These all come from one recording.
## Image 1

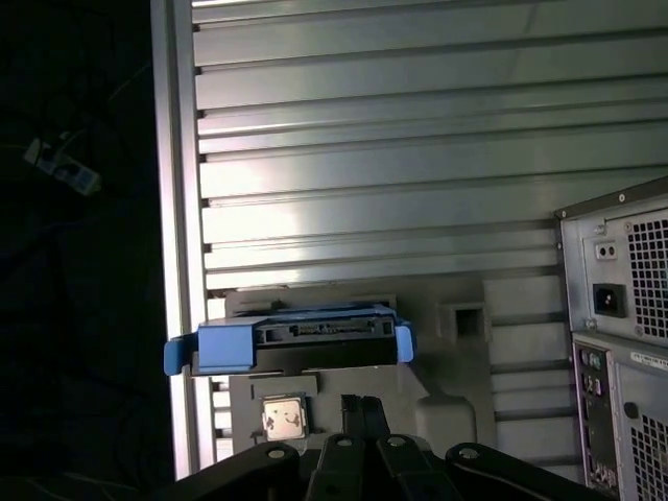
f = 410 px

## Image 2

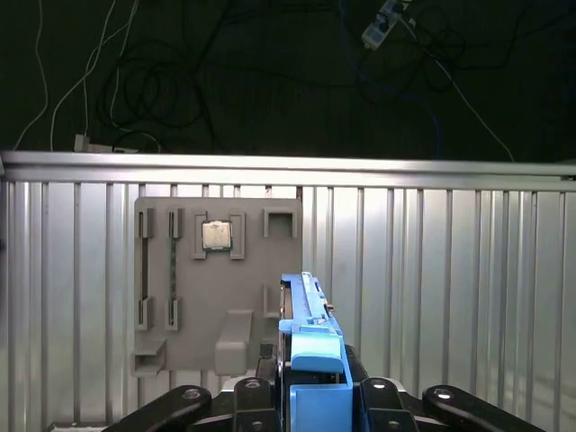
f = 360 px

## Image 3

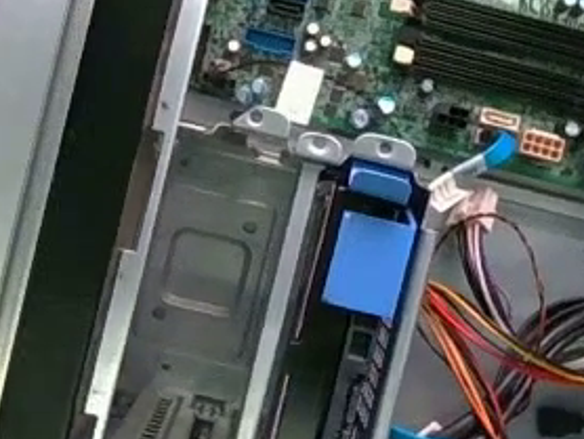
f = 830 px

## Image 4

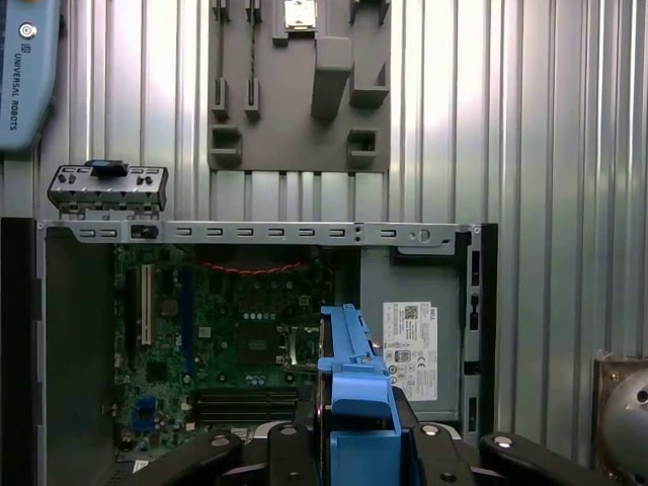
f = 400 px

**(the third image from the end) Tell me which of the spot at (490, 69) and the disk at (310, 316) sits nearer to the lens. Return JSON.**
{"estimate": "disk at (310, 316)"}

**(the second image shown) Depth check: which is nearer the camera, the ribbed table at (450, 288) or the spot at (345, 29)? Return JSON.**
{"estimate": "ribbed table at (450, 288)"}

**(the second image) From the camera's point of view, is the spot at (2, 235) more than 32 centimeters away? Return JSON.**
{"estimate": true}

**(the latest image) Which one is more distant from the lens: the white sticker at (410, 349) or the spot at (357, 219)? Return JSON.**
{"estimate": "spot at (357, 219)"}

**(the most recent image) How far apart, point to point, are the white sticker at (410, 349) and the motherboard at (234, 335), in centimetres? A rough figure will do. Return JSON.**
{"estimate_cm": 21}

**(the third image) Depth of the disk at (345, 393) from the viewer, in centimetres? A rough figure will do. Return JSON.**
{"estimate_cm": 23}

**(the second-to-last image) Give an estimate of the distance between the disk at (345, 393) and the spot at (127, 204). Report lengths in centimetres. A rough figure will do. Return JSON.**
{"estimate_cm": 8}

